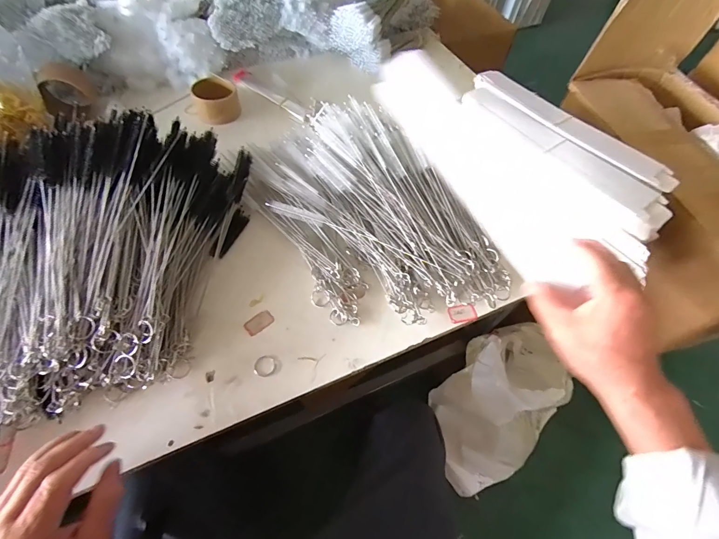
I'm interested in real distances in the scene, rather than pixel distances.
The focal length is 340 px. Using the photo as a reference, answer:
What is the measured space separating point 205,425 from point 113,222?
0.262m

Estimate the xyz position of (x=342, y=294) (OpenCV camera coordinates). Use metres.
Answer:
(-0.022, 0.034, 0.458)

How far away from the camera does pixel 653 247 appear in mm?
590

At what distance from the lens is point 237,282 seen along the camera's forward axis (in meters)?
0.477

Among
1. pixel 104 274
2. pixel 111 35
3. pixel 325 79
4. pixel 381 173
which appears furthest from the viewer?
pixel 325 79

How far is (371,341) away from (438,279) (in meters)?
0.125

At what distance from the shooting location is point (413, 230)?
0.477 metres

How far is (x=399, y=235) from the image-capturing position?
1.594 feet

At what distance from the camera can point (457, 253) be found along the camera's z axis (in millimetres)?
472

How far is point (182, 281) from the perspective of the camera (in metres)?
0.431

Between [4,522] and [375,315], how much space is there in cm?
36.8

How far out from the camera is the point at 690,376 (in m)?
1.161

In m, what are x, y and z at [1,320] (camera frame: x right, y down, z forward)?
(-0.388, 0.055, 0.369)

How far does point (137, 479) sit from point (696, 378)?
1605 mm

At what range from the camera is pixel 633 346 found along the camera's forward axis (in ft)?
0.934

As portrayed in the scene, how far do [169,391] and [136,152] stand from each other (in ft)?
0.952

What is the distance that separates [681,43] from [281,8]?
0.819 m

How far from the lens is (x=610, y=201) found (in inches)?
19.03

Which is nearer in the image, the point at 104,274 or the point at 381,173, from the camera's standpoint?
the point at 104,274

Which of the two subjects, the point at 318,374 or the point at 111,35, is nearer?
the point at 318,374

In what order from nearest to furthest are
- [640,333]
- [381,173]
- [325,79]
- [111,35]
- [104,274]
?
[640,333] → [104,274] → [381,173] → [111,35] → [325,79]

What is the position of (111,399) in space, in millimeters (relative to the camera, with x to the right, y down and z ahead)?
(-278, 146, 382)
